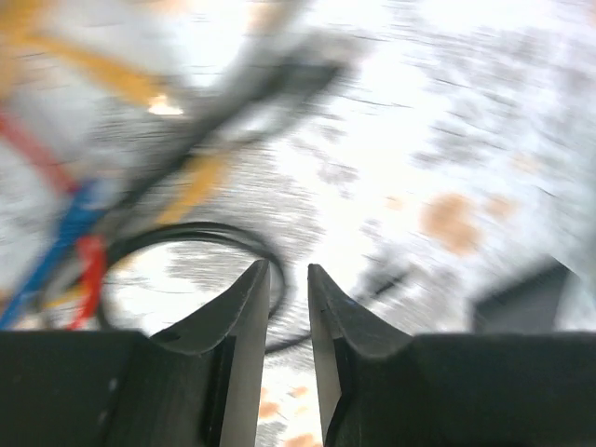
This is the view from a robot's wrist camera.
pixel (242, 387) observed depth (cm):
7.3
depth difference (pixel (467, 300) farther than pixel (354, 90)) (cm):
14.9
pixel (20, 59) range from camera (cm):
14.3
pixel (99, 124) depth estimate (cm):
16.5
